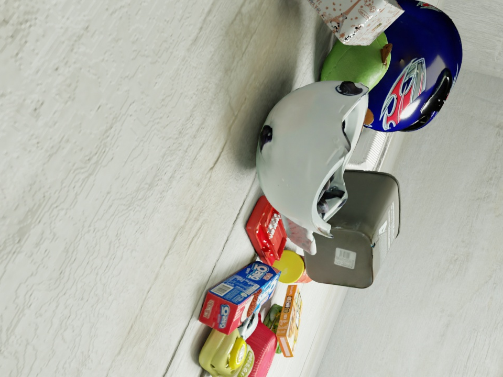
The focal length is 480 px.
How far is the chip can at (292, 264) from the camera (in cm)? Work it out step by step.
Opposite edges: (272, 265), (312, 280)
Actual size across the line of sight: about 9.9 cm
Apparent size = sqrt((312 - 272)^2 + (280 - 265)^2) = 43 px
Depth = focal length * actual size / apparent size = 480 * 9.9 / 43 = 110.5 cm
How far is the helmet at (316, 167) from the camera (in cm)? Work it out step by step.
Opposite edges: (338, 80), (306, 229)
Actual size across the line of sight: about 23.8 cm
Apparent size = sqrt((338 - 306)^2 + (229 - 80)^2) = 152 px
Depth = focal length * actual size / apparent size = 480 * 23.8 / 152 = 75.2 cm
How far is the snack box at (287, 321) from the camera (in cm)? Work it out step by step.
Opposite edges: (296, 284), (284, 356)
Actual size across the line of sight: about 16.6 cm
Apparent size = sqrt((296 - 284)^2 + (356 - 284)^2) = 73 px
Depth = focal length * actual size / apparent size = 480 * 16.6 / 73 = 109.2 cm
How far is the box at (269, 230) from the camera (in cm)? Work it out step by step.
Opposite edges: (264, 196), (264, 263)
Actual size across the line of sight: about 12.4 cm
Apparent size = 263 - 196 = 67 px
Depth = focal length * actual size / apparent size = 480 * 12.4 / 67 = 88.8 cm
